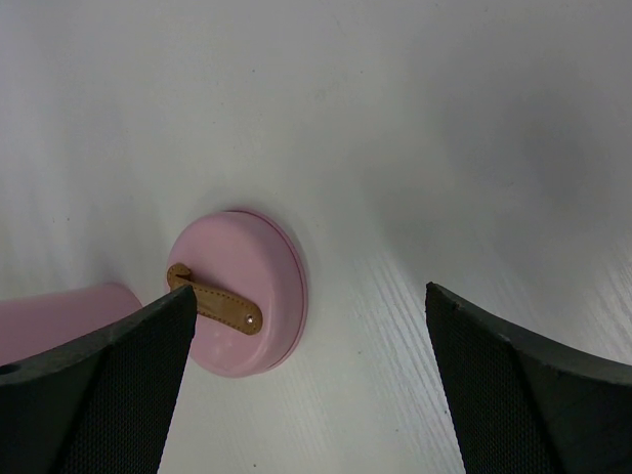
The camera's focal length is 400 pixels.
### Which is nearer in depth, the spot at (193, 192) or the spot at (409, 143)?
spot at (409, 143)

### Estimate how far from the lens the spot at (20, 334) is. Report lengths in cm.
24.8

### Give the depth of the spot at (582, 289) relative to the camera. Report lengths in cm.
16.3

